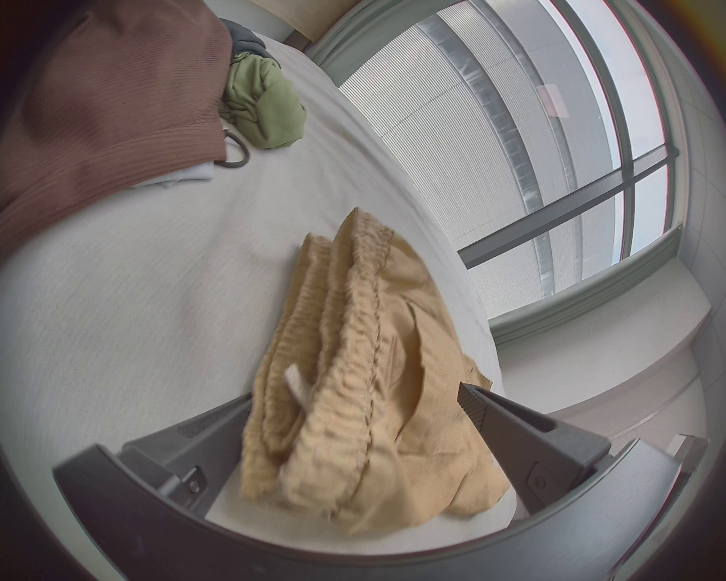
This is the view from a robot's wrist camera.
From the lens, the point at 505,252 is about 121.4 cm away.
The point at 460,160 has a depth from the camera of 93.8 cm.
The estimated distance from the point at 472,179 to the point at 515,234 is 50.1 cm.
